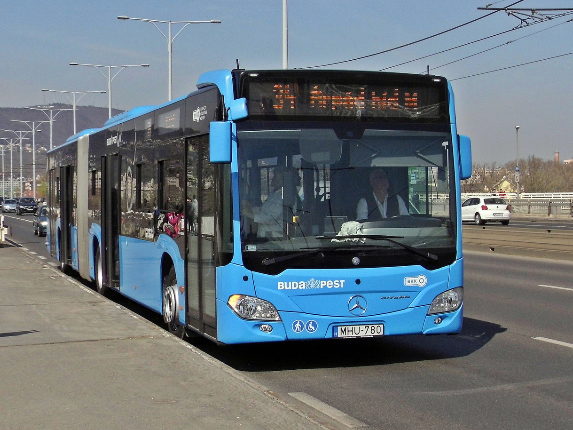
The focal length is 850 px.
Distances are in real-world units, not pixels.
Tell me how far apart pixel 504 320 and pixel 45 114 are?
194ft

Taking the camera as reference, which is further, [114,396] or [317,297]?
[317,297]

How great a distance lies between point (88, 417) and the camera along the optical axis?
5934 millimetres

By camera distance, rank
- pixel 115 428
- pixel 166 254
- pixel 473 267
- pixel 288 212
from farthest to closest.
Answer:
pixel 473 267
pixel 166 254
pixel 288 212
pixel 115 428

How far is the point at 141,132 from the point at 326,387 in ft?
17.6

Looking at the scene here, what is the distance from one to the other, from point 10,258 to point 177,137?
13.5 m

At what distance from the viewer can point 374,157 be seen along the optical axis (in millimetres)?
8208

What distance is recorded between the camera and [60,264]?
64.5 ft

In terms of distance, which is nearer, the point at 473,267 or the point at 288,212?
the point at 288,212

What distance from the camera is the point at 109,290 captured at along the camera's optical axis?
1545 centimetres

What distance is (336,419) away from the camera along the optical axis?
6179 millimetres

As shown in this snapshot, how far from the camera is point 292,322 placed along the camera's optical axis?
7.92 m

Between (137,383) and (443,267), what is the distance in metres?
3.16

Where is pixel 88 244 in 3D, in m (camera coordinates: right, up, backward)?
(-3.62, -0.54, -15.66)

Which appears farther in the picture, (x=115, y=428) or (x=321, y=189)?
(x=321, y=189)

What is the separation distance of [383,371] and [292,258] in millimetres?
1474

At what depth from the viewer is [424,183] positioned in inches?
327

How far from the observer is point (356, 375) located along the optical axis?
8.10 metres

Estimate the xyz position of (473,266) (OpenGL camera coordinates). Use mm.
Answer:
(4365, -1214, -19954)

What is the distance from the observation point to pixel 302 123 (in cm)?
813

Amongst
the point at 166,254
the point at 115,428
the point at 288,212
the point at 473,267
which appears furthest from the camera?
the point at 473,267

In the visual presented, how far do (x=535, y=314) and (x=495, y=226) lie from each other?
3097 centimetres

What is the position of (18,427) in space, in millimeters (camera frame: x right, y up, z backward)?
(-1770, -1405, -5693)
